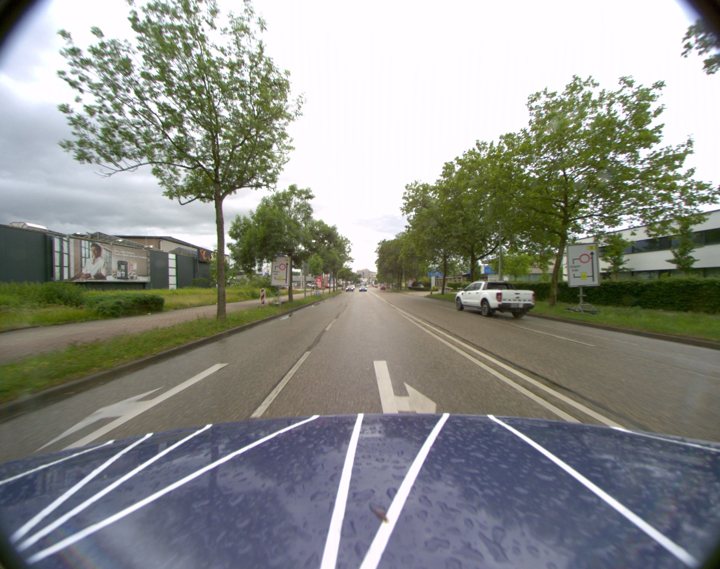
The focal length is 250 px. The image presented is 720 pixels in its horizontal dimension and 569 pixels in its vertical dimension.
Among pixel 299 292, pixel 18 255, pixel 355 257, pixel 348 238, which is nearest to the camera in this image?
pixel 18 255

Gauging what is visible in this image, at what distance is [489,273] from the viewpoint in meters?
52.7

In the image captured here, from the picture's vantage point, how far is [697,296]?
11626 millimetres

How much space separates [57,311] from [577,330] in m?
20.2

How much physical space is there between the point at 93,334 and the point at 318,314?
29.7 ft

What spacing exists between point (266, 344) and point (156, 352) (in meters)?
2.53

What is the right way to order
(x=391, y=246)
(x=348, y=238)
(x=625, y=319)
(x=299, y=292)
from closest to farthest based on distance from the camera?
(x=625, y=319) → (x=299, y=292) → (x=348, y=238) → (x=391, y=246)

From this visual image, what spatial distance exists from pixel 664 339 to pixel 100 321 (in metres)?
20.7

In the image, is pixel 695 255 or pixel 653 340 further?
pixel 695 255

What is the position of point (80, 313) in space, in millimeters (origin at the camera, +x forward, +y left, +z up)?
(10312, 11471, -1077)

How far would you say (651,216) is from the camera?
1213 cm

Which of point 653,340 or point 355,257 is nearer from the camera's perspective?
point 653,340

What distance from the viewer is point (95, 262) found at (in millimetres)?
20398

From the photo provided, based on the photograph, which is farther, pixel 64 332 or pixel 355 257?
pixel 355 257

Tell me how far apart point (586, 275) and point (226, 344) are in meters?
15.4

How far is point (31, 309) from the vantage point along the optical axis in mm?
9742

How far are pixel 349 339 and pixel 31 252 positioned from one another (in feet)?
77.5

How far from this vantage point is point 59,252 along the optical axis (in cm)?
1791

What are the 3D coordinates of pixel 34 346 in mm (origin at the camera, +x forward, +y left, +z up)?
(6853, 8873, -1597)

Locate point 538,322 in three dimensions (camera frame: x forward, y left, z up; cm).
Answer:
(1096, -766, -151)

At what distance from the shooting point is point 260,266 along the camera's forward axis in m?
19.9

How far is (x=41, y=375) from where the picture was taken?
425 centimetres

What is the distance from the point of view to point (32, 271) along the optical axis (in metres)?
16.8
